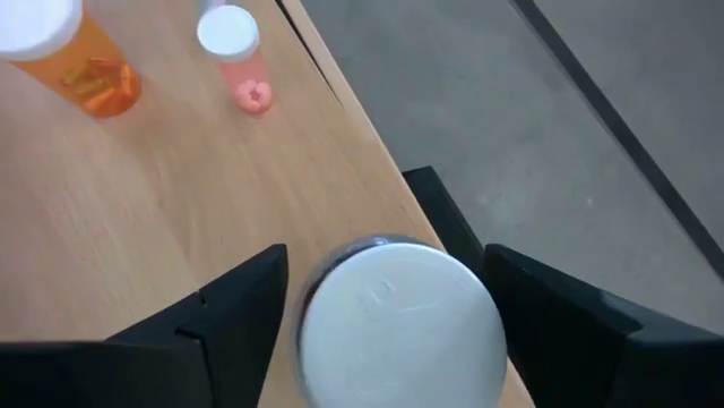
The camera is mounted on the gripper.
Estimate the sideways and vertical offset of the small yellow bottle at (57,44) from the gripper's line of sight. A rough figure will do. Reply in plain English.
About 14 centimeters to the left and 6 centimeters up.
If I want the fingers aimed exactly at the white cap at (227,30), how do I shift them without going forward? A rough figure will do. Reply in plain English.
7 centimeters to the left and 7 centimeters up should do it.
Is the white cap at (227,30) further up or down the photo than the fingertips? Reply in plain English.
The white cap at (227,30) is further up in the photo.
